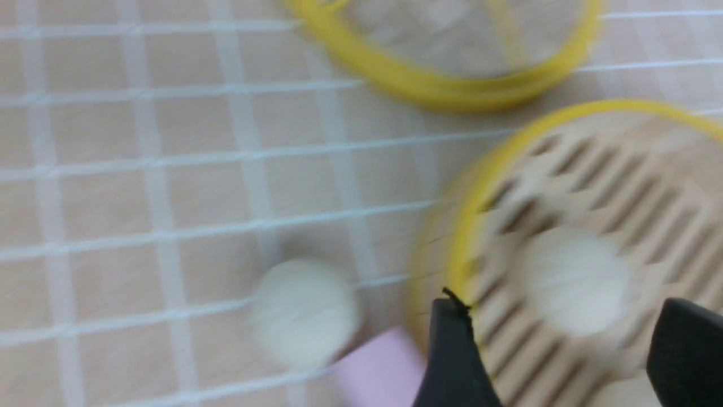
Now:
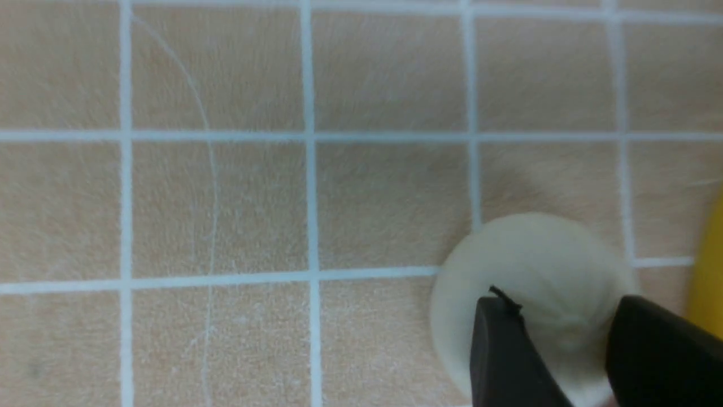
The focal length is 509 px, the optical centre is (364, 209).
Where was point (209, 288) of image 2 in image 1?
[110, 330]
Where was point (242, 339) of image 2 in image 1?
[132, 357]
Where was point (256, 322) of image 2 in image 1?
[140, 346]
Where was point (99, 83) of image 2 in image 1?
[38, 220]
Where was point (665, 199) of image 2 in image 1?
[387, 244]
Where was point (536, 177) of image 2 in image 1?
[307, 241]
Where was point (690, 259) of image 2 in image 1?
[406, 276]
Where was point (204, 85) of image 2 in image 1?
[101, 213]
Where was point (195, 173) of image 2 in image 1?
[98, 264]
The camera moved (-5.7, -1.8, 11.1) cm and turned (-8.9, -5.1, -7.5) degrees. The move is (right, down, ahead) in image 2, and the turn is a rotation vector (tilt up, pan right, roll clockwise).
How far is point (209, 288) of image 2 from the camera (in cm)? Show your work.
In image 1: (110, 330)
Lens distortion: small
With the camera's turn undone = (110, 330) rotated by (8.9, 5.1, 7.5) degrees = (161, 217)
Parallax in y = 217 - 288 = -71 px
Pixels from centre = 217 - 209 = 8 px
Depth = (focal length * move down - pixels from centre * move ahead) / parallax = (509 * (-1.8) - 8 * 11.1) / (-71) = (-916.2 - 88.8) / (-71) = -1005 / (-71) = 14.2 cm
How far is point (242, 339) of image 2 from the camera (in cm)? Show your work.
In image 1: (132, 357)
Lens distortion: small
With the camera's turn undone = (132, 357) rotated by (8.9, 5.1, 7.5) degrees = (179, 244)
Parallax in y = 244 - 339 = -95 px
Pixels from centre = 244 - 209 = 35 px
Depth = (focal length * move down - pixels from centre * move ahead) / parallax = (509 * (-1.8) - 35 * 11.1) / (-95) = (-916.2 - 388.5) / (-95) = -1304.7 / (-95) = 13.7 cm
